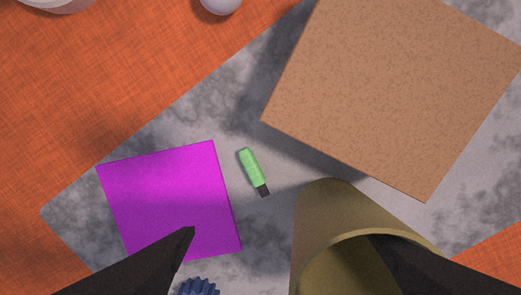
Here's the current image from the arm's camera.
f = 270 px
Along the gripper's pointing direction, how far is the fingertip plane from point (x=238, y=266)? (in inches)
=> Around 3.6 inches to go.
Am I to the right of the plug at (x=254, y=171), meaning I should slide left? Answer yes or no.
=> yes
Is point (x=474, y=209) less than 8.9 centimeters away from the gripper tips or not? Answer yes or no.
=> no
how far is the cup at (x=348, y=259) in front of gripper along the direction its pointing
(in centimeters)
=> About 5.5 centimeters.
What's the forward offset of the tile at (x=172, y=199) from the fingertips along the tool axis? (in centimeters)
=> Looks like 8.5 centimeters.
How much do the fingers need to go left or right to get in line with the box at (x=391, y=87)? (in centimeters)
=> Roughly 6.5 centimeters to the right.
